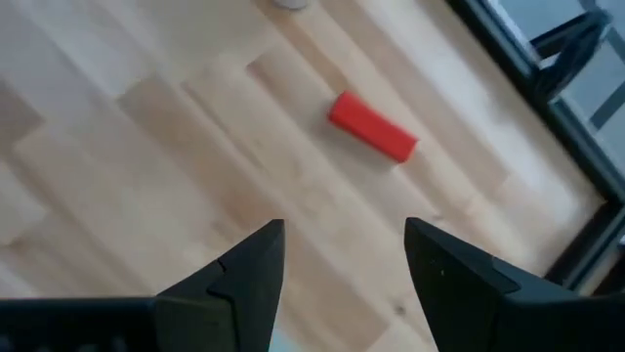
What's the camera's distance to the red block seen at (372, 124) in inches? Leave out the unit.
10.6
Is the camera closer to the spot at (508, 70) than to the spot at (244, 195)? (Y/N)
N
Estimate depth: the spot at (197, 119). (Unit: inches) Leave out the unit.
10.2
If I'm looking through this camera, how far away is the spot at (174, 36) in inches? Leave out the unit.
10.0
depth from camera for the spot at (360, 228)
(Unit: inches) Leave out the unit.
11.3
